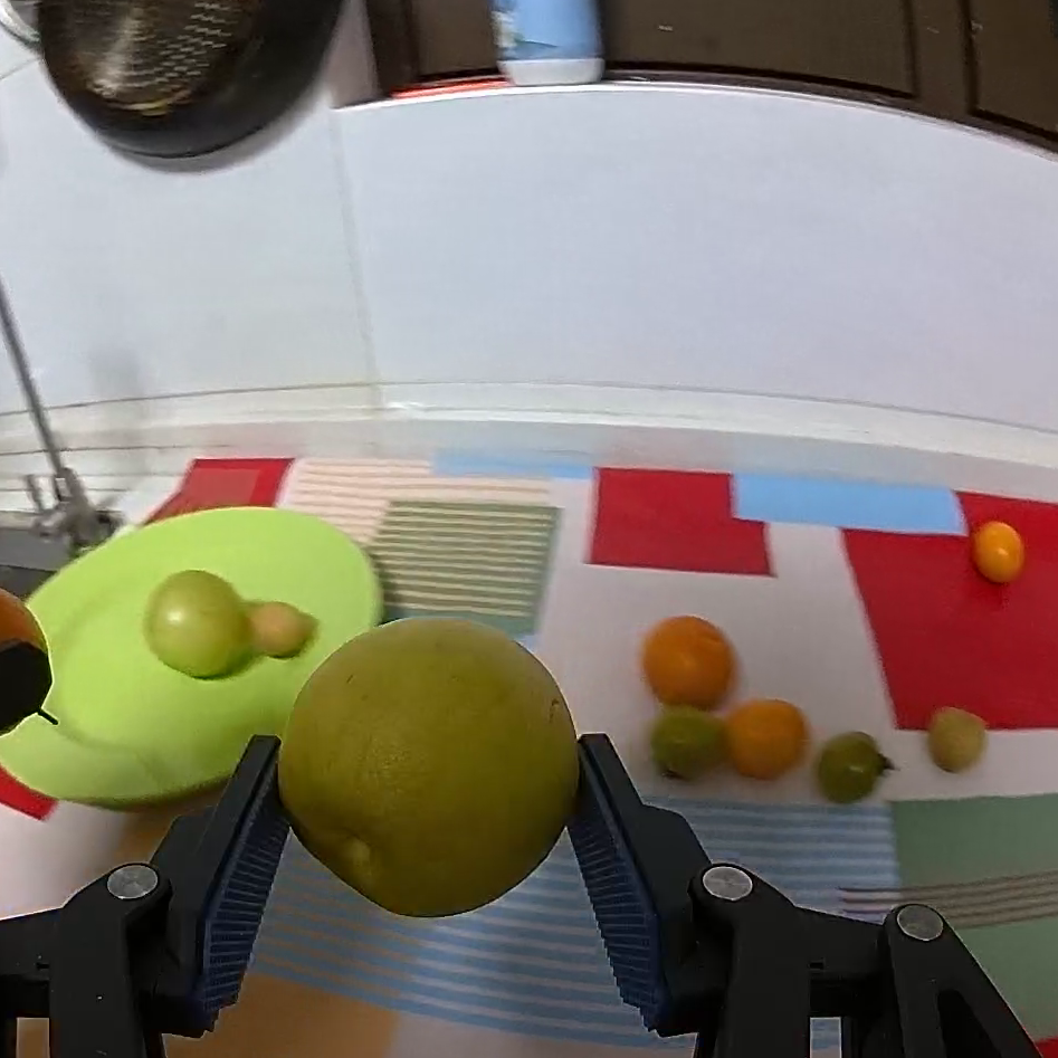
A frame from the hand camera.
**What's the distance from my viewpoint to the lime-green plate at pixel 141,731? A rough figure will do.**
around 11 in

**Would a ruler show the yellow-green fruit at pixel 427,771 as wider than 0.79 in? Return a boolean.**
true

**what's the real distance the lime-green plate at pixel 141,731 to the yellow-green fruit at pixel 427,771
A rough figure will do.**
around 10 in

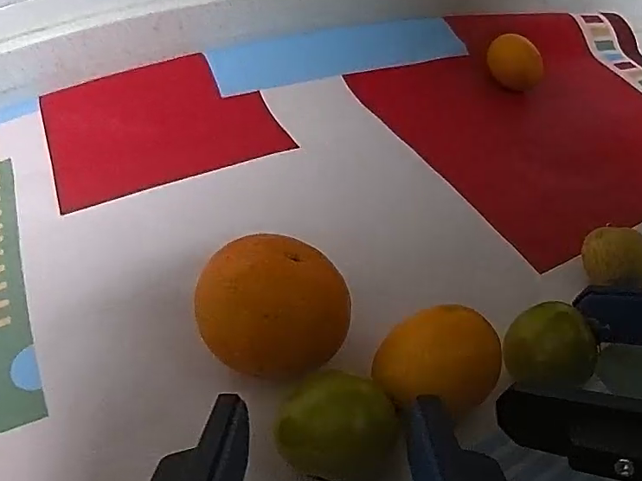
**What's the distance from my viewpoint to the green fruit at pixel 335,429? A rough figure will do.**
around 5 in

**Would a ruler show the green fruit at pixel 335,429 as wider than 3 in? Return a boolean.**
false

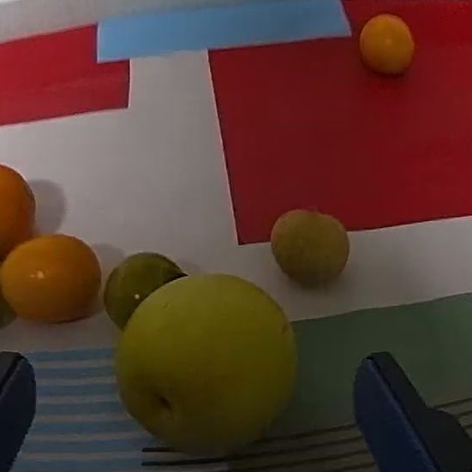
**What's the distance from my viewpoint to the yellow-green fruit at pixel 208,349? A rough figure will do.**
around 5 in

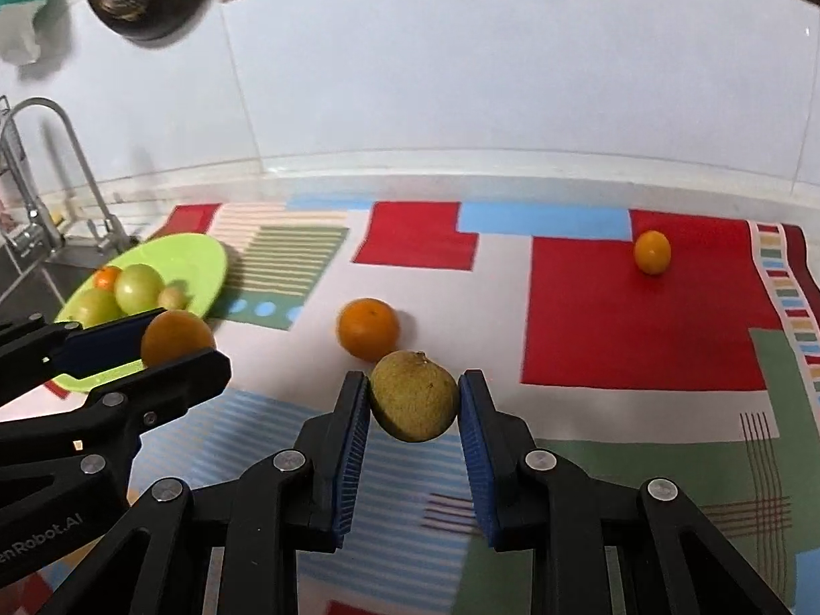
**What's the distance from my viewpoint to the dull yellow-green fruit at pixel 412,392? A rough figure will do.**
around 4 in

